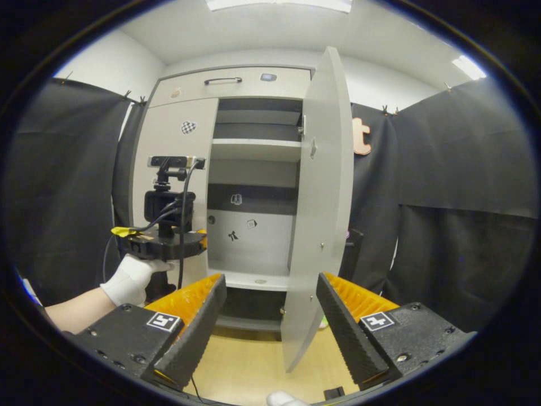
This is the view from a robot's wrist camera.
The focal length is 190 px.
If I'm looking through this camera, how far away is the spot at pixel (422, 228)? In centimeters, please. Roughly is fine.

Somewhere near 78 centimeters.

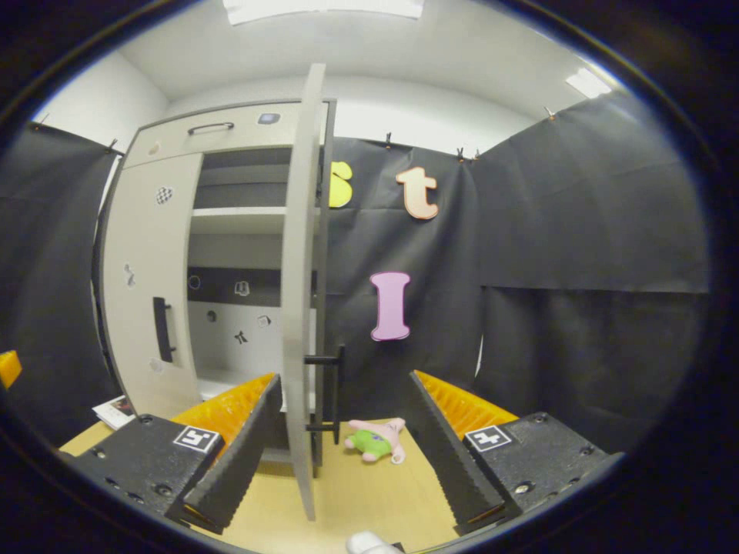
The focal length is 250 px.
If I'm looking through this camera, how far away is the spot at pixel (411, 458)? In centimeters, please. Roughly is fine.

Somewhere near 59 centimeters.

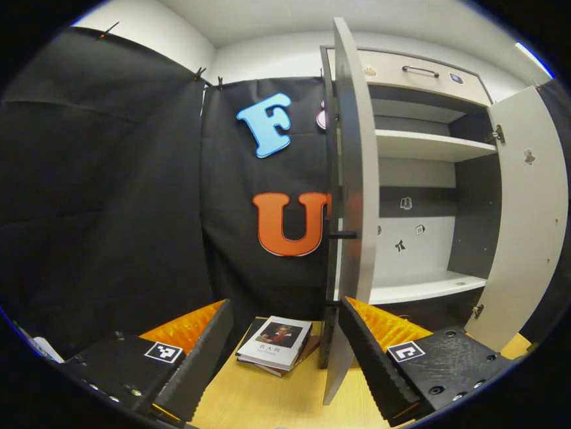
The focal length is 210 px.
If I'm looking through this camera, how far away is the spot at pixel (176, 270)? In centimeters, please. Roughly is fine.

Somewhere near 73 centimeters.

